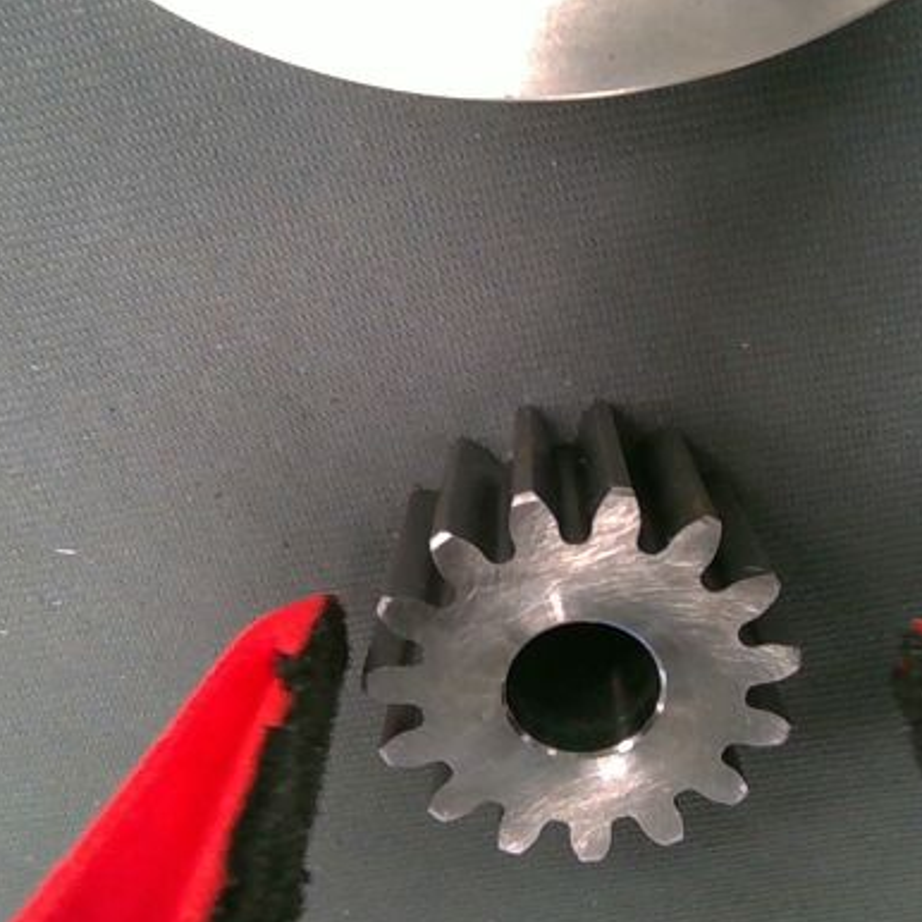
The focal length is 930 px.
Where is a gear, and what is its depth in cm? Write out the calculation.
Pixel: (560, 660)
Endpoints: (449, 463), (681, 825)
Apparent size = √((681 − 449)² + (825 − 463)²) = 430 px
Actual size ≈ 4.3 cm
Depth = focal length × actual size ÷ apparent size = 930 × 4.3 ÷ 430 = 9.3 cm
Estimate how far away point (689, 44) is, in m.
0.084
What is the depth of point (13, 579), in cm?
11.1
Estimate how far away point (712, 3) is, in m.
0.083
